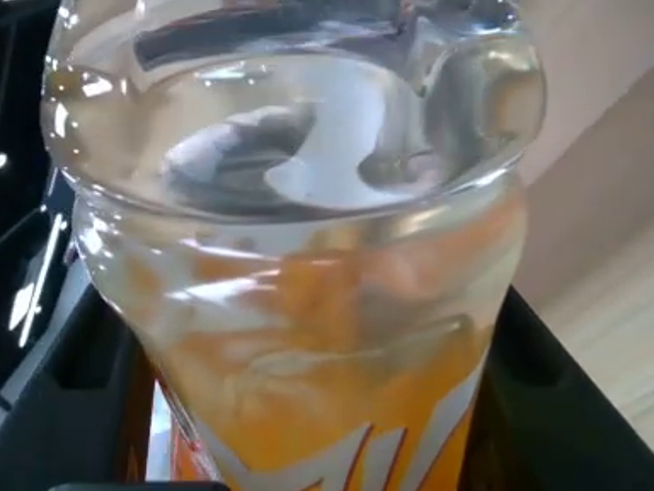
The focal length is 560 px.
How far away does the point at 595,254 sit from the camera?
30.8 centimetres

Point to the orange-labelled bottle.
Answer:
(293, 259)

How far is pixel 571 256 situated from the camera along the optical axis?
32.6cm

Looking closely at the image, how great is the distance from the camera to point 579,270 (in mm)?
313

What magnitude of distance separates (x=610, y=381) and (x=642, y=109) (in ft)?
0.544

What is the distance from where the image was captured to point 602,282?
0.293 meters

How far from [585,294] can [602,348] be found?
0.118ft

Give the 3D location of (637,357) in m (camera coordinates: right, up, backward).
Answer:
(0.127, -0.046, -0.251)

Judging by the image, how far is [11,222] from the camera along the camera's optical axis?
3.245 metres

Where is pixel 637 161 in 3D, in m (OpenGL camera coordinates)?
(0.161, 0.045, -0.318)

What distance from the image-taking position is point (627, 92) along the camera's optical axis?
0.360 m

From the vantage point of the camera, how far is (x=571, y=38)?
34.9 cm

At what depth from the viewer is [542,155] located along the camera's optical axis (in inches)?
15.77

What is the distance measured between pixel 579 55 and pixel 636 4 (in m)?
0.036
